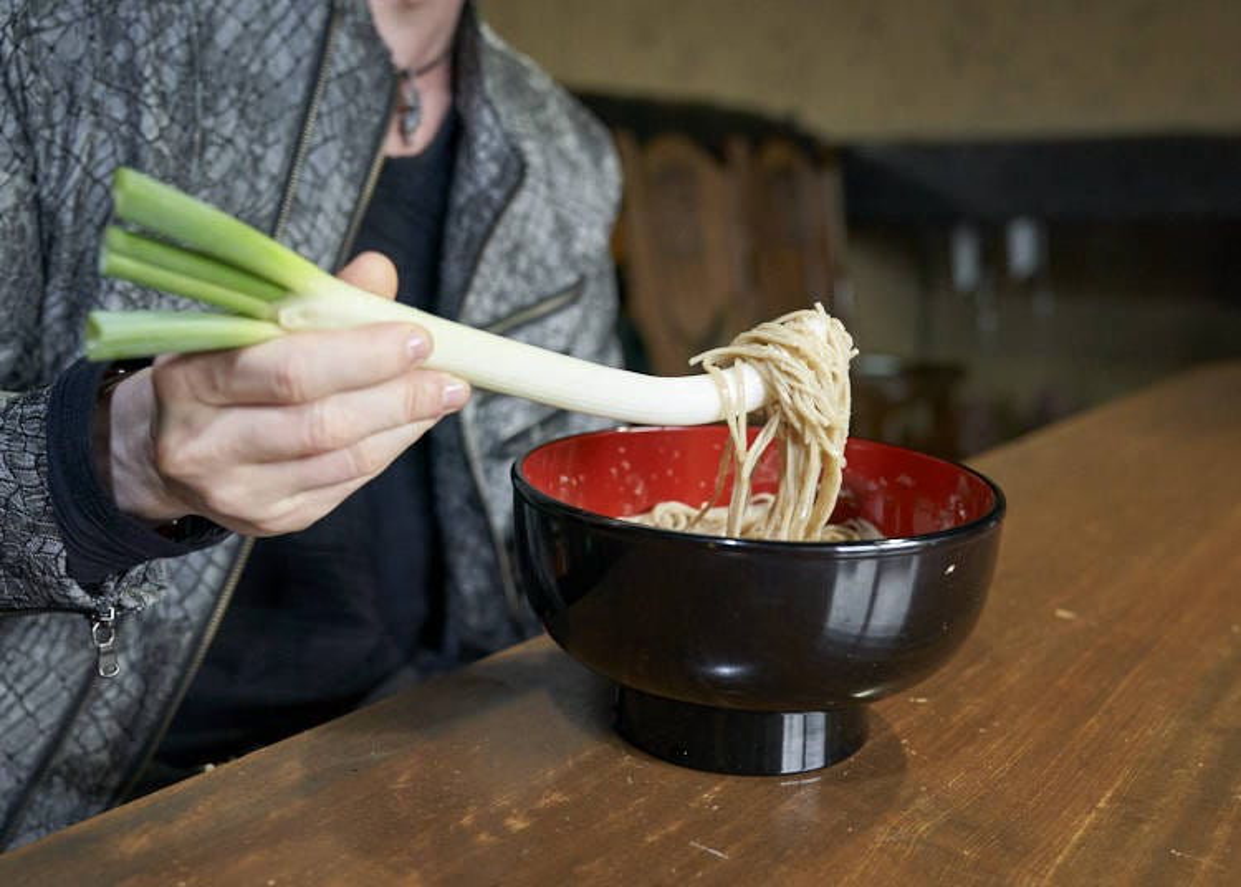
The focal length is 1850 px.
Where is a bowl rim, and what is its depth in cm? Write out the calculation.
Location: (768, 545)
Opposite edges: (515, 490), (996, 525)
Apparent size = sqrt((996 - 515)^2 + (525 - 490)^2) = 482 px
Real size ≈ 16.5 cm
Depth = focal length * real size / apparent size = 1850 * 16.5 / 482 = 63.3 cm
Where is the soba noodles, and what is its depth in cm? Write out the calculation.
Location: (788, 424)
Opposite edges: (755, 536), (818, 305)
Apparent size = sqrt((818 - 755)^2 + (536 - 305)^2) = 239 px
Real size ≈ 9.7 cm
Depth = focal length * real size / apparent size = 1850 * 9.7 / 239 = 75.1 cm
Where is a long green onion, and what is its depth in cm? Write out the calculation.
Location: (335, 303)
Opposite edges: (101, 249), (757, 407)
Apparent size = sqrt((757 - 101)^2 + (407 - 249)^2) = 675 px
Real size ≈ 21.5 cm
Depth = focal length * real size / apparent size = 1850 * 21.5 / 675 = 58.9 cm
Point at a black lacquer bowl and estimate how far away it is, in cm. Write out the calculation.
Location: (748, 601)
Opposite edges: (520, 575), (977, 614)
Apparent size = sqrt((977 - 520)^2 + (614 - 575)^2) = 459 px
Real size ≈ 16.1 cm
Depth = focal length * real size / apparent size = 1850 * 16.1 / 459 = 64.9 cm
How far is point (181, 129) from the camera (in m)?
0.921
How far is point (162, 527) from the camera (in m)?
0.691
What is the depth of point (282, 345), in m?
0.579
